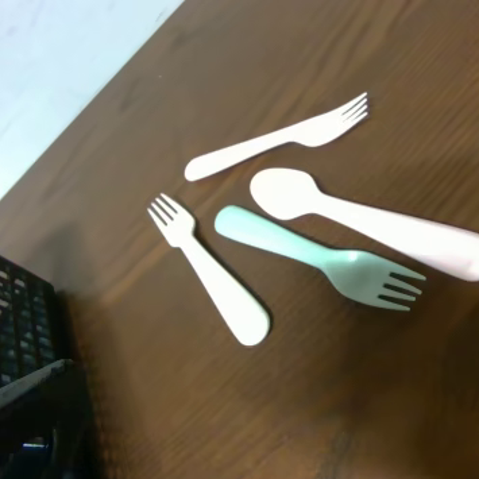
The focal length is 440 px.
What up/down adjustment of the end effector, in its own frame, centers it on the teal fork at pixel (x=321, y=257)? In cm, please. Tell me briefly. It's 3.9 centimeters down in the gripper's frame.
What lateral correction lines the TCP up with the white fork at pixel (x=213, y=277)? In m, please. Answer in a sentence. To line the gripper up with the white fork at pixel (x=213, y=277), it needs to move 0.051 meters left.
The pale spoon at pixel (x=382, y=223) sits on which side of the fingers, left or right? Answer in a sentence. Horizontally, the pale spoon at pixel (x=382, y=223) is offset from the gripper to the right.
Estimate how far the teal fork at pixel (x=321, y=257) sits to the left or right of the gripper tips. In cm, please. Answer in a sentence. The left-right offset of the teal fork at pixel (x=321, y=257) with respect to the end effector is 1.7 centimeters right.
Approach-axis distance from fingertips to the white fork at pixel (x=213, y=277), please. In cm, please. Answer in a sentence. The white fork at pixel (x=213, y=277) lies ahead of the gripper tips, along the gripper axis, by 18.0 centimeters.
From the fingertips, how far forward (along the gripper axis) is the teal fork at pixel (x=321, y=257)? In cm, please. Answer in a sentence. The along-axis distance from the fingertips to the teal fork at pixel (x=321, y=257) works out to 14.8 centimeters.
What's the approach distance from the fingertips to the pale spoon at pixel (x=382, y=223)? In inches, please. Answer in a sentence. The remaining forward travel before the fingers are even with the pale spoon at pixel (x=382, y=223) is 5.7 inches.
